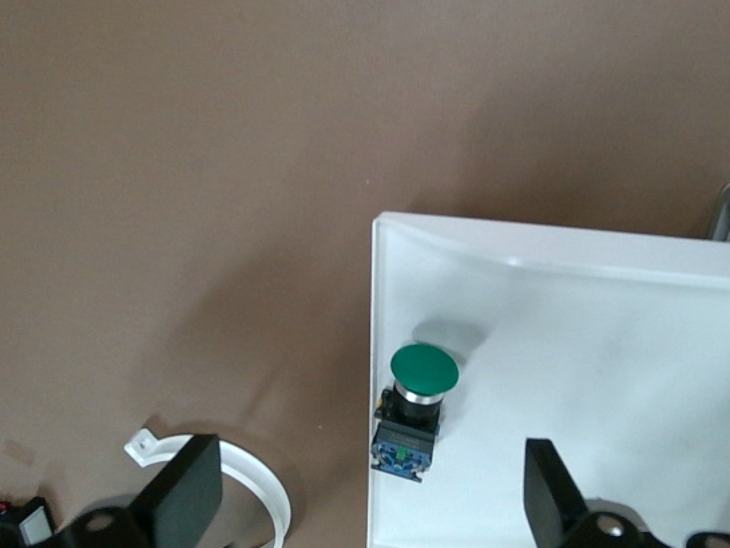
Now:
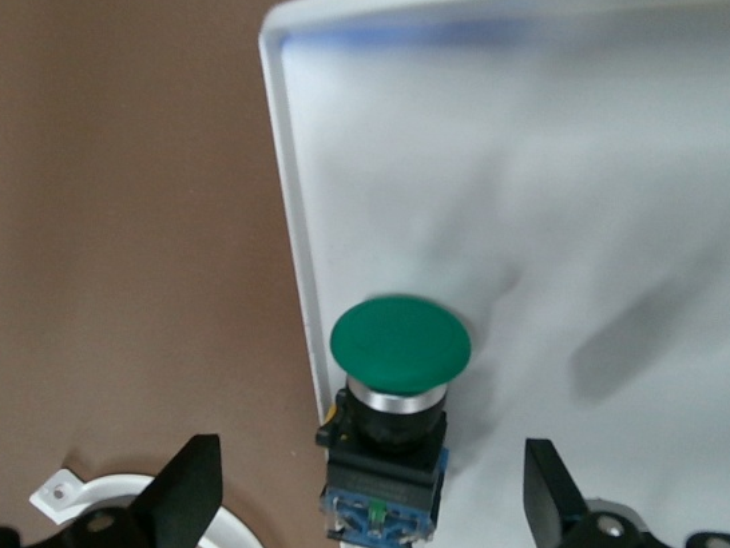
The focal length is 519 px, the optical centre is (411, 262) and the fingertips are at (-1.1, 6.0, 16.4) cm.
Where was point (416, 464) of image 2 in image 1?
[426, 430]
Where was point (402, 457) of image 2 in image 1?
[419, 426]
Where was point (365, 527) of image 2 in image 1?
[393, 462]
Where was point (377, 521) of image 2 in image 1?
[400, 459]
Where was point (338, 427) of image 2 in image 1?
[385, 408]
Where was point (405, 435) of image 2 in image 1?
[423, 414]
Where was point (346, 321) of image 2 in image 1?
[399, 355]
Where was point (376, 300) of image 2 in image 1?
[414, 345]
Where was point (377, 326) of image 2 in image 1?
[414, 359]
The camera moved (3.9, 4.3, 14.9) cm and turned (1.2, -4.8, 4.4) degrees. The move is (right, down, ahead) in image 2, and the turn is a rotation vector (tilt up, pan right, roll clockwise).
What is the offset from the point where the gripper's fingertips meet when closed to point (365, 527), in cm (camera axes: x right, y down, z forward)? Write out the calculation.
Same point in image 1: (393, 462)
Lens distortion: small
With the camera's turn undone = (393, 462) rotated by (-1.2, 4.8, -4.4) degrees = (452, 474)
Disparity in x = 452 - 365 = 87 px
Pixels from centre = 452 - 411 = 41 px
Depth = (focal length · move right - pixels from centre · move ahead) / disparity = (519 · 3.9 - 41 · 14.9) / 87 = (2024.1 - 610.9) / 87 = 1413.2 / 87 = 16.2 cm
Right of the camera = (x - centre x) · depth / focal length = (365 - 411) · 16.2 / 519 = -1.4 cm
Down from the camera = (y - centre y) · depth / focal length = (527 - 262) · 16.2 / 519 = 8.3 cm
From the fingertips = (right, down, depth) - fingertips = (-1.4, 8.3, 16.2) - (-1.1, 6.0, 16.4) = (-0.3, 2.3, -0.2) cm
Between the fingers? no
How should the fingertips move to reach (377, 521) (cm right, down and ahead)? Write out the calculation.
Same point in image 1: (400, 459)
Lens distortion: small
With the camera's turn undone = (400, 459) rotated by (-1.2, 4.8, -4.4) degrees = (459, 471)
Disparity in x = 459 - 377 = 82 px
Pixels from centre = 459 - 411 = 48 px
Depth = (focal length · move right - pixels from centre · move ahead) / disparity = (519 · 3.9 - 48 · 14.9) / 82 = (2024.1 - 715.2) / 82 = 1308.9 / 82 = 16.0 cm
Right of the camera = (x - centre x) · depth / focal length = (377 - 411) · 16.0 / 519 = -1.0 cm
Down from the camera = (y - centre y) · depth / focal length = (521 - 262) · 16.0 / 519 = 8.0 cm
From the fingertips = (right, down, depth) - fingertips = (-1.0, 8.0, 16.0) - (-1.1, 6.0, 16.4) = (0.1, 2.0, -0.4) cm
Between the fingers? no
